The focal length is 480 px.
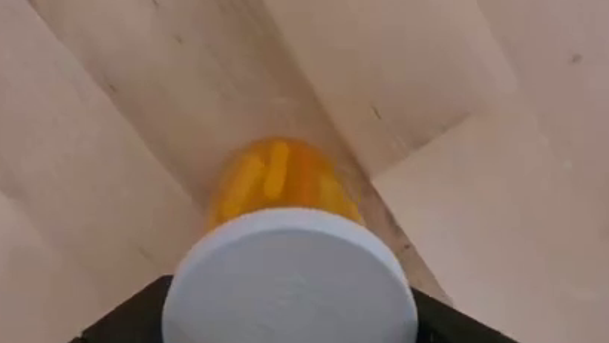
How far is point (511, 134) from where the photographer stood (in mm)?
140

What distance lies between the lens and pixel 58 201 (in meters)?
0.14

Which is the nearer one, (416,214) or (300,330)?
(300,330)

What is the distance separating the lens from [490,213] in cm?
14.7

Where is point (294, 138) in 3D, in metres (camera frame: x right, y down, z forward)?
(-0.003, -0.009, 0.134)

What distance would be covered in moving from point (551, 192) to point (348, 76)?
0.07 metres

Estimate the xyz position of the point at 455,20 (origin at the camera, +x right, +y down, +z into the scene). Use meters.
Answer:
(0.036, -0.037, 0.129)

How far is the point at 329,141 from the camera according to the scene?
136 mm

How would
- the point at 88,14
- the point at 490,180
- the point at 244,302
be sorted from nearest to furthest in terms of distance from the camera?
the point at 244,302 < the point at 88,14 < the point at 490,180

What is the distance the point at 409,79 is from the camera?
5.22 inches

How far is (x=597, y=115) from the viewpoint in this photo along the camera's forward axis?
0.458ft

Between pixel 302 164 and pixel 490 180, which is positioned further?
pixel 490 180

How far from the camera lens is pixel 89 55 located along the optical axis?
0.406ft

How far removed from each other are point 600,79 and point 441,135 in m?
0.04

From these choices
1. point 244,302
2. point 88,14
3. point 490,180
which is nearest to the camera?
point 244,302

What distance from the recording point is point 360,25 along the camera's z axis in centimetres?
12.7

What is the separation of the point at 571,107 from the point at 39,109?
143 mm

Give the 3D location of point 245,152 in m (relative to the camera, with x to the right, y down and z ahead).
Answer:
(-0.017, -0.005, 0.134)

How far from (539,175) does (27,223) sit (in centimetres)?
15.0

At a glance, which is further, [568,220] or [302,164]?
[568,220]

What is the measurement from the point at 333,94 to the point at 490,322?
3.53 inches

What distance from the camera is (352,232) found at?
0.255 feet
